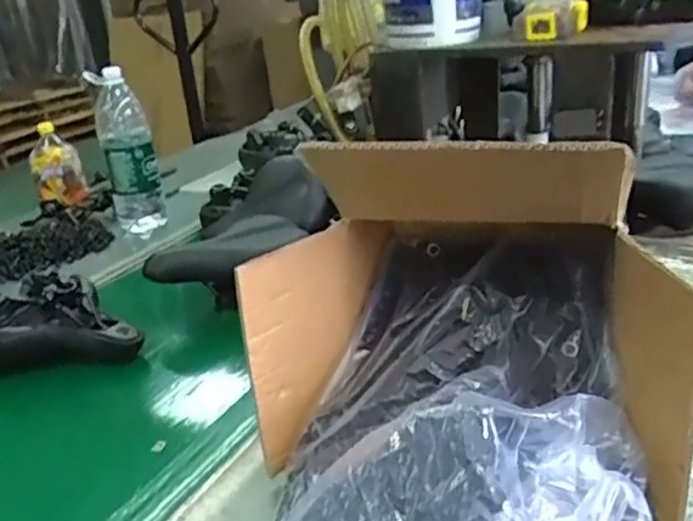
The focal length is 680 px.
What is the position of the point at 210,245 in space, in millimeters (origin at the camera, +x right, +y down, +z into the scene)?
(-198, -22, 989)

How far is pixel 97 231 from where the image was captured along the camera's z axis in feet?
4.323

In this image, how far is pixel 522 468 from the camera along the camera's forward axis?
467 millimetres

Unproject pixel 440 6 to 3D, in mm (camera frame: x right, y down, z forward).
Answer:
(96, -257, 688)

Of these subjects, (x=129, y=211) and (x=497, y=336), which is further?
(x=129, y=211)

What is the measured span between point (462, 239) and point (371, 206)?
26.7 centimetres

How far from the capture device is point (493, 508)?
0.425 meters

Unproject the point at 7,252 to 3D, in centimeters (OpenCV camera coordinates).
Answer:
(-63.3, -1.5, 126.8)

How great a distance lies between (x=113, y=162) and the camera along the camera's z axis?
132.9 cm

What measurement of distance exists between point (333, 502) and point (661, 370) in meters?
0.263

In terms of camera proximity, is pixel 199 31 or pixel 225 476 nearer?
pixel 225 476

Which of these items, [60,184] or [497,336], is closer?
[497,336]

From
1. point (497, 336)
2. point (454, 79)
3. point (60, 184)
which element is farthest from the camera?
point (60, 184)

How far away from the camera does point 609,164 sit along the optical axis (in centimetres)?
46.5

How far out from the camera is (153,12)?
8.052 feet

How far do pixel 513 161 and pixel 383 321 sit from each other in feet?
0.875

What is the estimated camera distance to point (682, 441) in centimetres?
51.0

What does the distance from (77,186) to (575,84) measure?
120.9cm

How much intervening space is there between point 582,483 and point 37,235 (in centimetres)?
113.0

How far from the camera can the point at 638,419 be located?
0.550m

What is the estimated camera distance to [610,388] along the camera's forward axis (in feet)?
1.883

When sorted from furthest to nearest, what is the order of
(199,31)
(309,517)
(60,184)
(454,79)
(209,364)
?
(199,31), (60,184), (209,364), (454,79), (309,517)

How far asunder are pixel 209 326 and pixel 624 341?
2.822 feet
